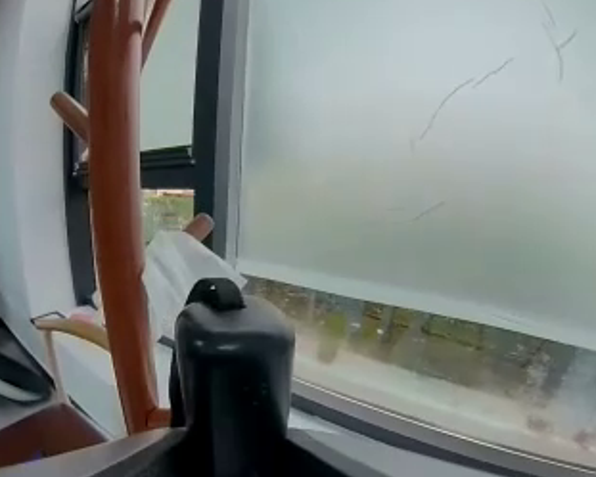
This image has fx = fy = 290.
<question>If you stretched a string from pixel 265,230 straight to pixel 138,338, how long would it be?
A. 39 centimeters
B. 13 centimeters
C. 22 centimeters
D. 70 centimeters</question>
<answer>D</answer>
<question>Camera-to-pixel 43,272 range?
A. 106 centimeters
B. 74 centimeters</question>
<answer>A</answer>
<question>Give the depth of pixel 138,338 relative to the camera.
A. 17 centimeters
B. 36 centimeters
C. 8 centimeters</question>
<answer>A</answer>
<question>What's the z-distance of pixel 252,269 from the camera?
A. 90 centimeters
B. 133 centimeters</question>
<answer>A</answer>
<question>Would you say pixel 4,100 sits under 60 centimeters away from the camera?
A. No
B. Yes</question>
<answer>A</answer>
